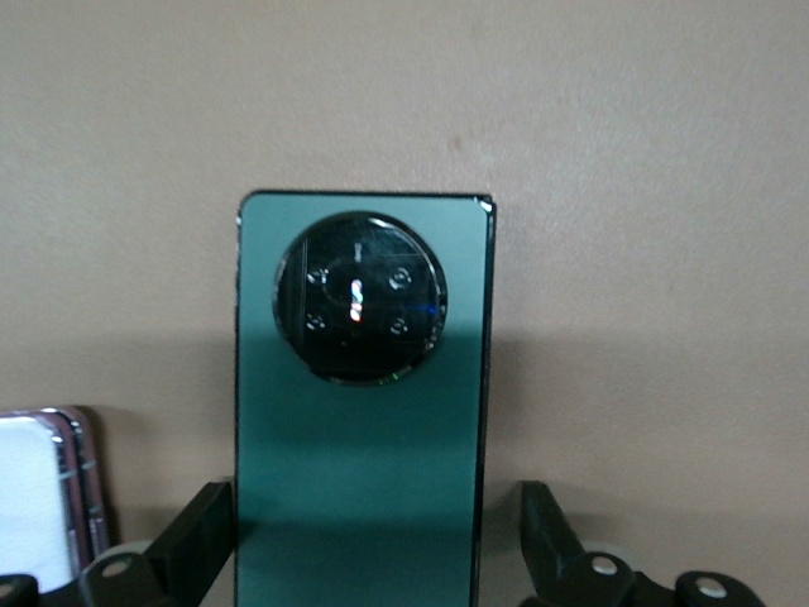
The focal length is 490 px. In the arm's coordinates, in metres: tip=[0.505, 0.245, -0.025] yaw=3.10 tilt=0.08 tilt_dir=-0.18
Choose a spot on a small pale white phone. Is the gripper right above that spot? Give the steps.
Small pale white phone: at (33, 488)
Where the gripper would land: (377, 494)
Offset right in the picture ≈ -0.093 m
Offset up in the picture ≈ 0.015 m
Picture right, in the arm's axes = (cos(yaw), sin(yaw)) = (cos(3.10), sin(3.10)) = (-0.999, 0.042)
Picture up, in the arm's axes = (-sin(yaw), cos(yaw)) = (-0.042, -0.999)
Move = offset right * picture right + offset up * picture up = -0.093 * (-0.999, 0.042) + 0.015 * (-0.042, -0.999) = (0.092, -0.019) m
Goal = tip + move = (0.505, 0.245) + (0.092, -0.019) = (0.597, 0.226) m
Distance to move = sqrt(0.092^2 + (-0.019)^2) = 0.094 m
Lined up (within 0.02 m)? 0.094 >= 0.02, so no
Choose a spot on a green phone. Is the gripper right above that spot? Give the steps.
Green phone: at (360, 417)
Where the gripper would land: (377, 494)
Offset right in the picture ≈ 0.000 m
Offset up in the picture ≈ 0.034 m
Picture right, in the arm's axes = (cos(yaw), sin(yaw)) = (cos(3.10), sin(3.10)) = (-0.999, 0.042)
Picture up, in the arm's axes = (-sin(yaw), cos(yaw)) = (-0.042, -0.999)
Move = offset right * picture right + offset up * picture up = 0.000 * (-0.999, 0.042) + 0.034 * (-0.042, -0.999) = (-0.001, -0.034) m
Goal = tip + move = (0.505, 0.245) + (-0.001, -0.034) = (0.504, 0.211) m
Distance to move = sqrt((-0.001)^2 + (-0.034)^2) = 0.034 m
Lined up (within 0.02 m)? 0.034 >= 0.02, so no
